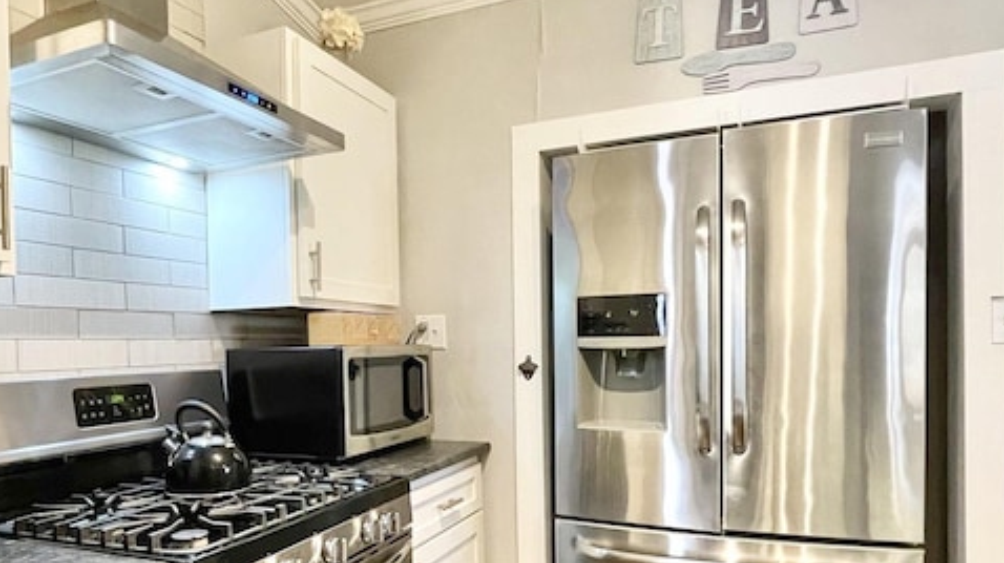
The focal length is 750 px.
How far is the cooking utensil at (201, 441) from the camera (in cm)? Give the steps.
Endpoints: (199, 399), (199, 495)
True size ≈ 21.6 cm
Size in pixels = 495 - 399 = 96 px
Depth = focal length · true size / size in pixels = 750 · 21.6 / 96 = 168.8 cm
